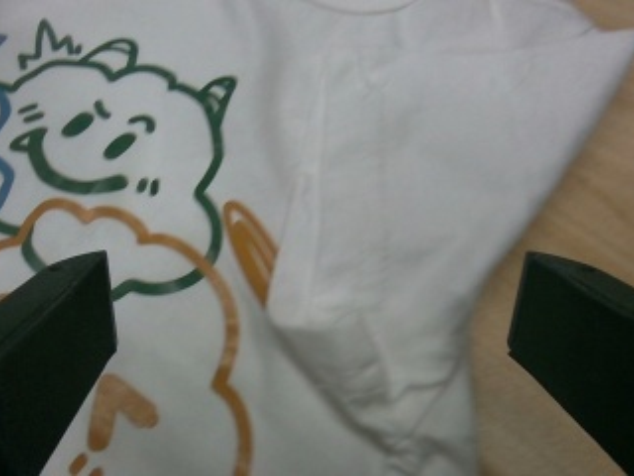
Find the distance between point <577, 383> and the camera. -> Somewhere near 0.076 metres.
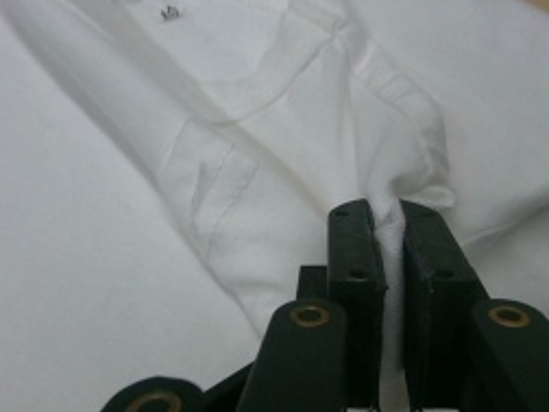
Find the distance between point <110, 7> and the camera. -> Somewhere near 0.165 metres.
